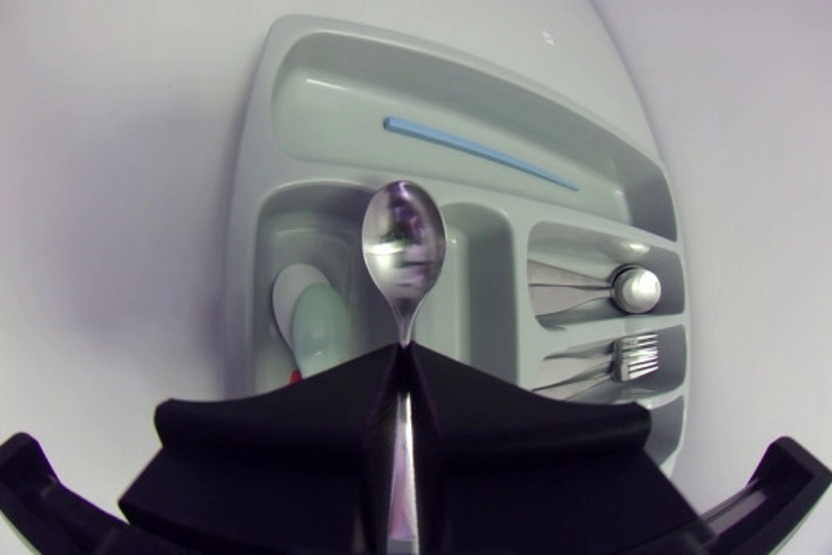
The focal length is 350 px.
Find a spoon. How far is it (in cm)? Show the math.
Position in the image: (402, 232)
Edges: (365, 263), (442, 263)
Span in pixels = 442 - 365 = 77 px
Real span ≈ 2.5 cm
Distance = focal length * real span / span in pixels = 350 * 2.5 / 77 = 11.4 cm
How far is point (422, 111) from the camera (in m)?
0.19
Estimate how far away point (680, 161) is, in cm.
41.6
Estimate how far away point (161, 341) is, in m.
0.12
